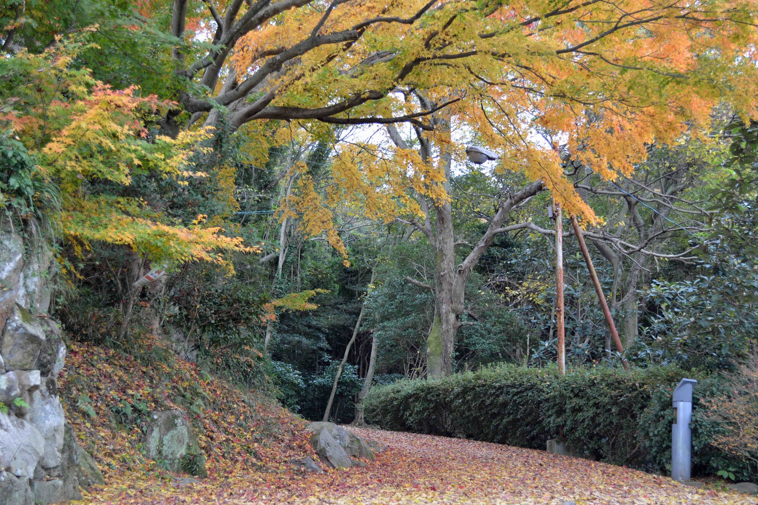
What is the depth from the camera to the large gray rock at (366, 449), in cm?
839.1
